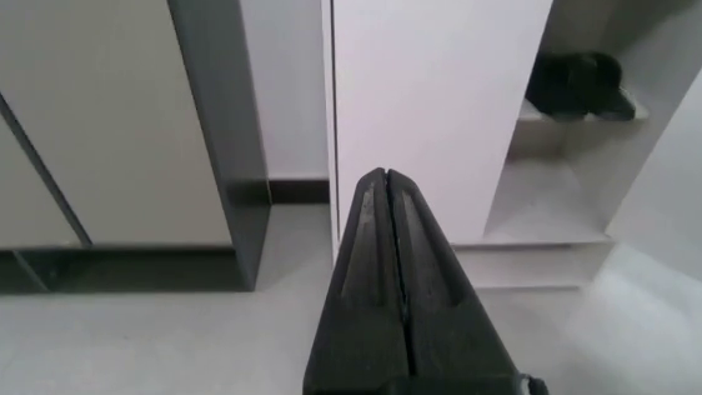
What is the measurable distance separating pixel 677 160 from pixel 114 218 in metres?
0.802

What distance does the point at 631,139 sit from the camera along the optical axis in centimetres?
60.7

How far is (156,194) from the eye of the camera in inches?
23.35

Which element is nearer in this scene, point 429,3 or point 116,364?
point 429,3

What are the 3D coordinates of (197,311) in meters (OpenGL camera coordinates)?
(-0.274, -0.204, -0.730)

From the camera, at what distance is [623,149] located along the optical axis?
2.057 ft

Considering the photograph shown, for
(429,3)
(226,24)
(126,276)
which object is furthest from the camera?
(126,276)

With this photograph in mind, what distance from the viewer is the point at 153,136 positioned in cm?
53.2

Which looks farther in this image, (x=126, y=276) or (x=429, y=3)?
(x=126, y=276)

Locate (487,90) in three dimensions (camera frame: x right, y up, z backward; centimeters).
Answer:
(16.4, 12.9, -49.6)

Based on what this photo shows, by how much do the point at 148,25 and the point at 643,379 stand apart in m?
0.854

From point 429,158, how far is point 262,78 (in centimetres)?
37.1

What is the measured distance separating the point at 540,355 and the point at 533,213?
237mm

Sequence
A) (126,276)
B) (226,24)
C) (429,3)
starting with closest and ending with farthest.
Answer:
(429,3) < (226,24) < (126,276)

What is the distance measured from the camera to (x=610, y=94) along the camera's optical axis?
1.977 feet

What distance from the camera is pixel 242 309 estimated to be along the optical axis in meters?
0.735

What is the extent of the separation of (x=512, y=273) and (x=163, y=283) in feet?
2.102

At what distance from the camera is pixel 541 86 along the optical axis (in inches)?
24.22

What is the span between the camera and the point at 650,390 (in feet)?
2.067

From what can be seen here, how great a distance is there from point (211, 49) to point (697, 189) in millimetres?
662

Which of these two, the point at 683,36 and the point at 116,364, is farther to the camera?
the point at 116,364

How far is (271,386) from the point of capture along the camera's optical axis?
2.111 feet

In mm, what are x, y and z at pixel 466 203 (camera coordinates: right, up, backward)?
(170, -9, -611)
